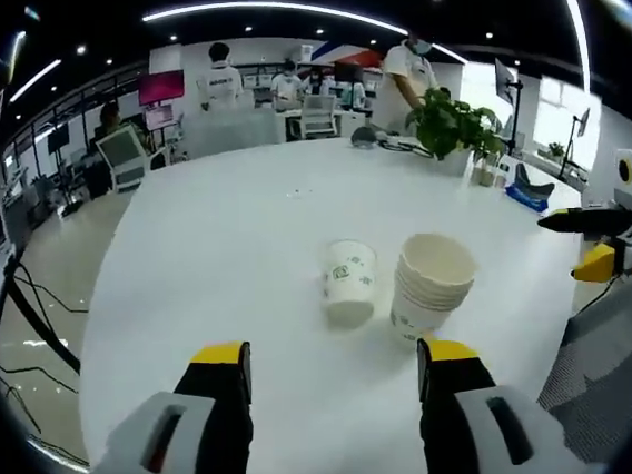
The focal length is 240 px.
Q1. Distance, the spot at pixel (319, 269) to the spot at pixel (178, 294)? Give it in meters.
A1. Best guess: 0.214 meters.

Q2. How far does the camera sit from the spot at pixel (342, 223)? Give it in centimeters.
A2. The camera is 45.1 centimeters from the spot at pixel (342, 223).

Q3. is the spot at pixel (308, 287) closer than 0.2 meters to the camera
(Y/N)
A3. N

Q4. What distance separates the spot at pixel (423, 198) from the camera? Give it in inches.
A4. 22.0 inches or so.

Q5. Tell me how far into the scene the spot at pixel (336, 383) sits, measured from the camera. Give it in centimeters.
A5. I'd estimate 20.1 centimeters.

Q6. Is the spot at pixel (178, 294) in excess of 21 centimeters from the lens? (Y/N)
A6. Y

